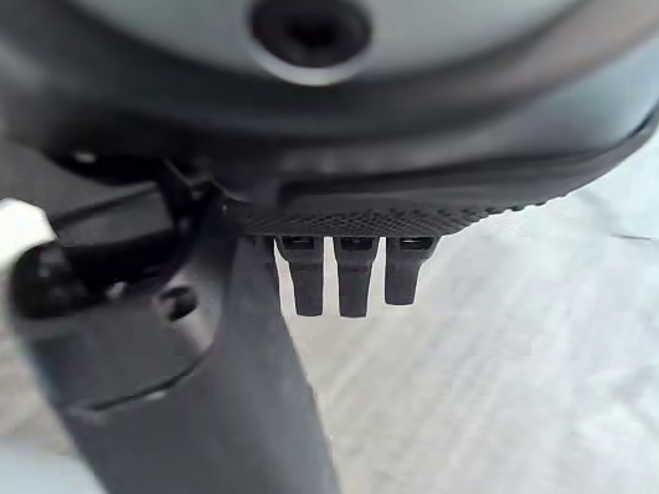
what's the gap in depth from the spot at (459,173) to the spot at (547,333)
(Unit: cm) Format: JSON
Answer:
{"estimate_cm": 57.4}
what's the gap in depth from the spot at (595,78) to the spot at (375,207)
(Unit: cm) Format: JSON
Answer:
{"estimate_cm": 2.2}
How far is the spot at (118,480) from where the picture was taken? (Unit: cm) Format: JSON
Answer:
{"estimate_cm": 6.4}
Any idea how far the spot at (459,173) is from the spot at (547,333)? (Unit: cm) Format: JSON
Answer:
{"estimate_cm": 69.5}
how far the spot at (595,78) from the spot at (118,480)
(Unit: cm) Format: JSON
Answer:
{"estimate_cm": 9.9}
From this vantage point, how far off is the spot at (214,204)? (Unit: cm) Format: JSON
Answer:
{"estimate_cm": 6.5}
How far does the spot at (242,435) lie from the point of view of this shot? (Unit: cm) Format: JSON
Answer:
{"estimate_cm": 6.8}
